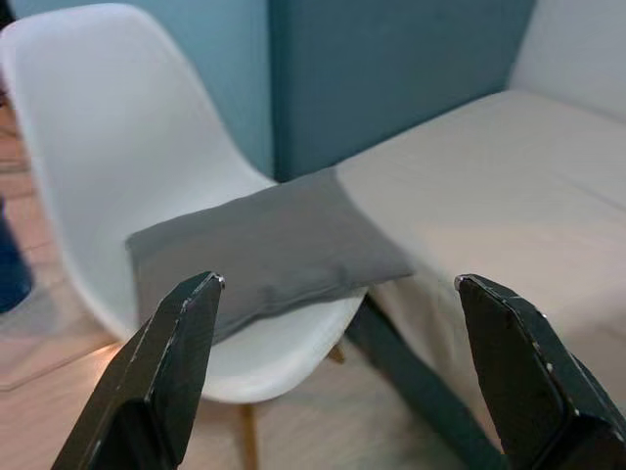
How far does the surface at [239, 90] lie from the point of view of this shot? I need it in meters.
0.815 m or so.

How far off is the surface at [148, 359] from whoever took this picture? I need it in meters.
0.073 m from the camera.

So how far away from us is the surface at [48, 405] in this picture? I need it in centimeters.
It's roughly 87.2 cm from the lens.

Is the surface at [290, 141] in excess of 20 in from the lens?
Yes

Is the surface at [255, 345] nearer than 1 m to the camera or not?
Yes

